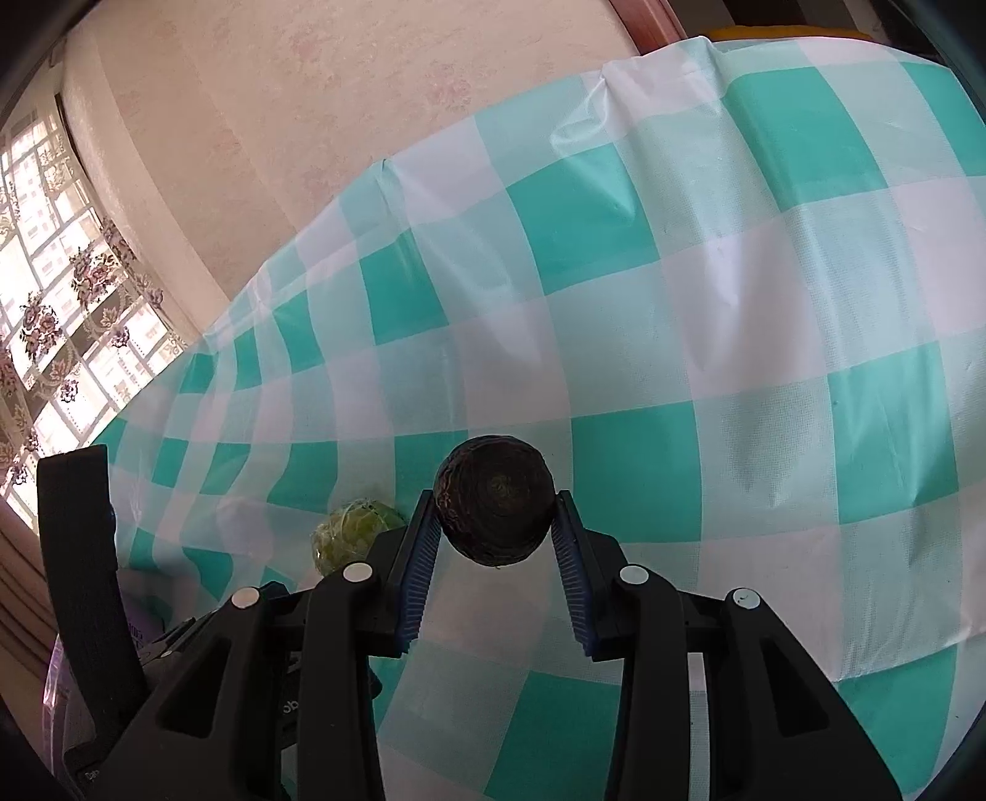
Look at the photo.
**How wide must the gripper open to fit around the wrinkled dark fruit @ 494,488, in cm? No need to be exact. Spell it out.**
Four centimetres

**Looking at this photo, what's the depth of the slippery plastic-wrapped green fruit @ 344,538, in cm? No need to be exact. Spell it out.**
Eighteen centimetres

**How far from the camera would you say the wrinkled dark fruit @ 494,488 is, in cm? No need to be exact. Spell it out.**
Eleven centimetres

